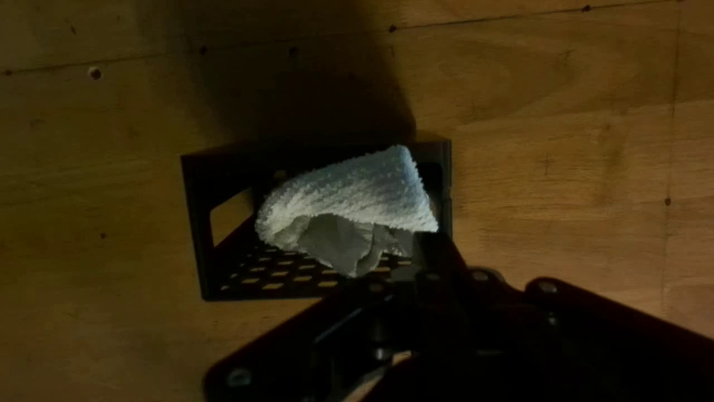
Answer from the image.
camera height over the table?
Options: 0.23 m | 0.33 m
0.33 m
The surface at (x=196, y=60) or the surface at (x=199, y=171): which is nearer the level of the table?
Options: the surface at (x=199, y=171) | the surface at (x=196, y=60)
the surface at (x=196, y=60)
